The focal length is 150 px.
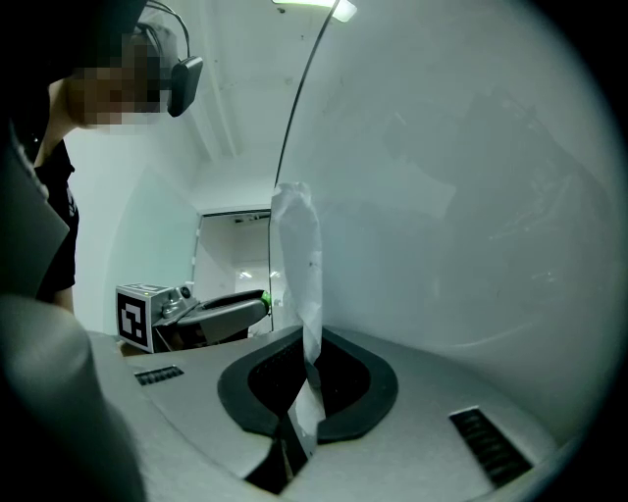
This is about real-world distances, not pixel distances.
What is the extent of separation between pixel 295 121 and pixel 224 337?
0.39 meters

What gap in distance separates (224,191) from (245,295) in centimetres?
200.3

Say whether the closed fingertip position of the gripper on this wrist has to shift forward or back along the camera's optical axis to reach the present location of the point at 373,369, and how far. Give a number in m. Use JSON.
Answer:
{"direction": "back", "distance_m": 0.051}

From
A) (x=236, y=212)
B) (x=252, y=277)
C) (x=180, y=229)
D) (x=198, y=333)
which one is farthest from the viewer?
(x=252, y=277)

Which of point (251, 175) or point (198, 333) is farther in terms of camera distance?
point (251, 175)

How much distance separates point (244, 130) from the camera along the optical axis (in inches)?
66.73

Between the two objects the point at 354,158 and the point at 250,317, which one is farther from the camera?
the point at 250,317

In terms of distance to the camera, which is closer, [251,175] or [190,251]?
[190,251]

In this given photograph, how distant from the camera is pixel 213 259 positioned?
1.73 metres

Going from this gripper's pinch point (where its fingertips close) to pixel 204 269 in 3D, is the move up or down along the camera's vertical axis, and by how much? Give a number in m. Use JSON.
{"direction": "down", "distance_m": 0.178}

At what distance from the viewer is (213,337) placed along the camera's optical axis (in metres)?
0.13

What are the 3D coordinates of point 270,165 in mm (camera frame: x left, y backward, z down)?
(617, -1890, -1200)

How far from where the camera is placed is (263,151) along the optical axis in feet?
6.46

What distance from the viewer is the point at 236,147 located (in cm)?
187.9

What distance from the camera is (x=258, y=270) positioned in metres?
2.31

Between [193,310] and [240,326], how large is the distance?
0.07 metres

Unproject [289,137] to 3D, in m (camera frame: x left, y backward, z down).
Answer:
(0.056, -0.294, -0.260)

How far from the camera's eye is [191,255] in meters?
1.32

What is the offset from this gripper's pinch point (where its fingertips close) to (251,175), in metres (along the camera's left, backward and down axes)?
(0.835, -1.691, -1.066)

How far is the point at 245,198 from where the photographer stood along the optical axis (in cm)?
166.4

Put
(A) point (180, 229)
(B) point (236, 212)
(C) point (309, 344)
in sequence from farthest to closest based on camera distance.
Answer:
(B) point (236, 212), (A) point (180, 229), (C) point (309, 344)

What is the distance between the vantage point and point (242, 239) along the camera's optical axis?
8.015ft

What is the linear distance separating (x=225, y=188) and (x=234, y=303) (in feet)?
6.69

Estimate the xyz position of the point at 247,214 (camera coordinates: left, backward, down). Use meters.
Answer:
(0.783, -1.645, -0.422)

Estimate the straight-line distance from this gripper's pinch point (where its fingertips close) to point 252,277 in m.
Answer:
2.40

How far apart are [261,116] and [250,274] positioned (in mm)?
2366

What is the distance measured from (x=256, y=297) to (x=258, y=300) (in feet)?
0.04
